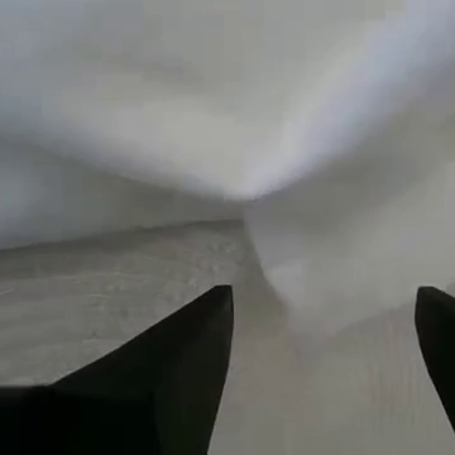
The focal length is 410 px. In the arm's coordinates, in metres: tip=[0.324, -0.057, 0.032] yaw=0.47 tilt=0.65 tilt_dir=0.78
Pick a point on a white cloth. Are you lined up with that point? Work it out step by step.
White cloth: at (412, 132)
Going straight down, the gripper lands at: (265, 278)
Gap right in the image ≈ 0.065 m
Gap up in the image ≈ 0.049 m
Image right, in the arm's axes = (cos(yaw), sin(yaw)) = (cos(0.47), sin(0.47)) = (0.892, 0.453)
Image up, in the arm's axes = (-sin(yaw), cos(yaw)) = (-0.453, 0.892)
Move = gap right × image right + gap up × image up = 0.065 × (0.892, 0.453) + 0.049 × (-0.453, 0.892) = (0.036, 0.073) m
Goal = tip + move = (0.324, -0.057) + (0.036, 0.073) = (0.360, 0.016) m
Length of the move = √(0.036² + 0.073²) = 0.081 m
Lined up (within 0.02 m)? 0.081 ≥ 0.02, so no
